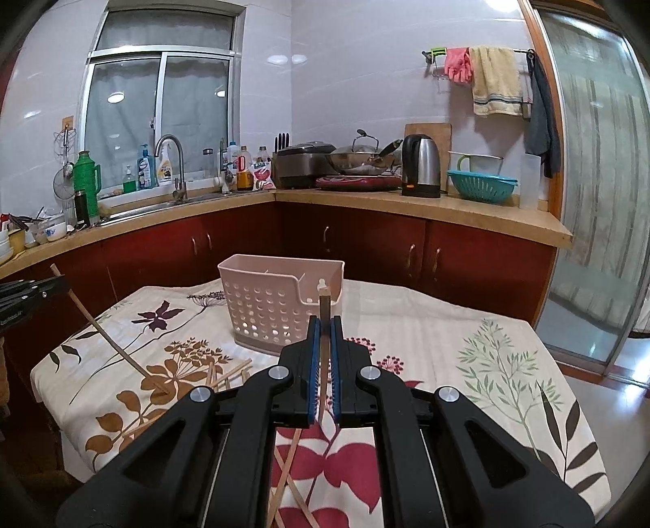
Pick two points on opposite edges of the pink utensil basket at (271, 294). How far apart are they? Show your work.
Physical size ≈ 15.8 cm
Opposite edges: (275, 354), (281, 257)
Size in pixels = √((281 - 275)² + (354 - 257)²) = 97 px
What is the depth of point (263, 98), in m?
1.480
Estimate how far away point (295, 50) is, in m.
1.450
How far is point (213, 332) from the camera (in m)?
0.435
